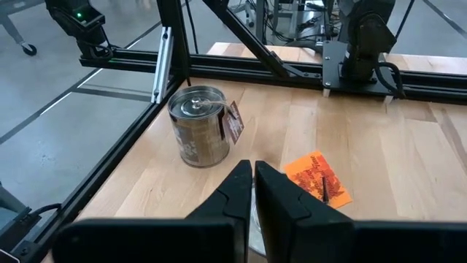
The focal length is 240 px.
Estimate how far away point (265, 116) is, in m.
0.416
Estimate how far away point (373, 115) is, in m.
0.402
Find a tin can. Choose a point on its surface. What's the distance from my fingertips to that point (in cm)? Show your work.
Where the fingertips would meet: pixel (255, 170), depth ≈ 10.9 cm
Tin can: pixel (197, 110), depth ≈ 29.5 cm
Ahead = object depth − fingertip depth = 29.5 − 10.9 = 18.6 cm
Right of the fingertips ≈ -5.4 cm
Down from the fingertips ≈ -4.2 cm
Straight-line distance = √(ahead² + right² + down²) = √(18.6² + (-5.4)² + (-4.2)²) = 19.8 cm
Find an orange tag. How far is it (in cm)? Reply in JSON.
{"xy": [307, 170], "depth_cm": 20.2}
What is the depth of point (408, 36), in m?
2.576
